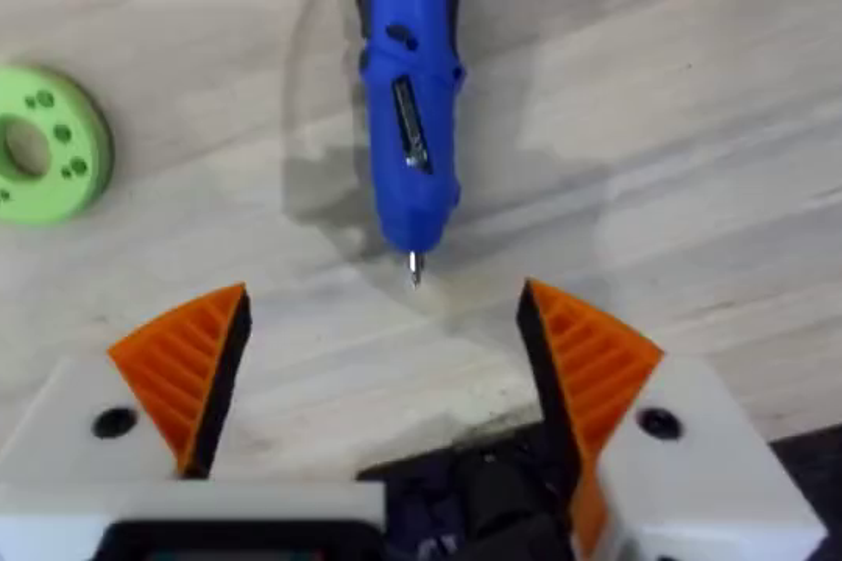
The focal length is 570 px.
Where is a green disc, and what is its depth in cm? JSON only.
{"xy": [7, 100], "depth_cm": 31.3}
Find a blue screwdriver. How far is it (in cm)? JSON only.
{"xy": [412, 69], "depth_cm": 28.8}
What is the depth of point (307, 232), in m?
0.361
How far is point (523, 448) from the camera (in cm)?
40.0
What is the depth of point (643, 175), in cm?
34.8
